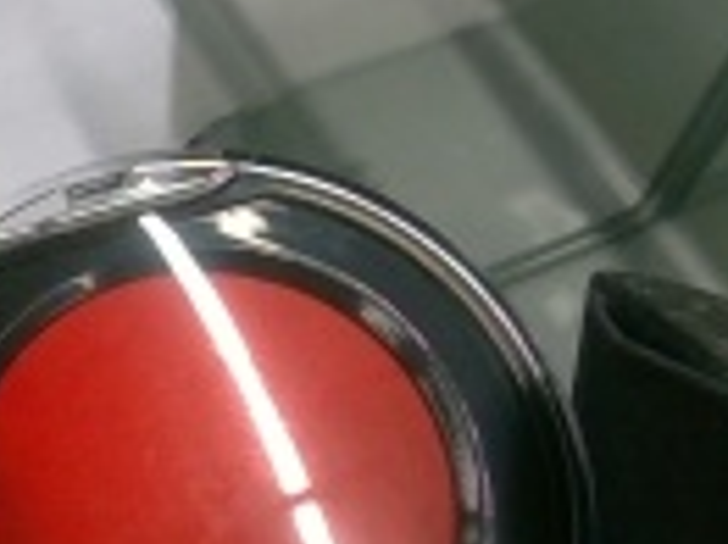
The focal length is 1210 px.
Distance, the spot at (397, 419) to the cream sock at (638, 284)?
not in view

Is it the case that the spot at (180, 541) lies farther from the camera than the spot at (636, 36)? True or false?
false

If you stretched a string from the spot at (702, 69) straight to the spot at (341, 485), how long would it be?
11.7 cm

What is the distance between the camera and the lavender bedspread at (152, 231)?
not found

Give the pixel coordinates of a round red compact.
(208, 519)

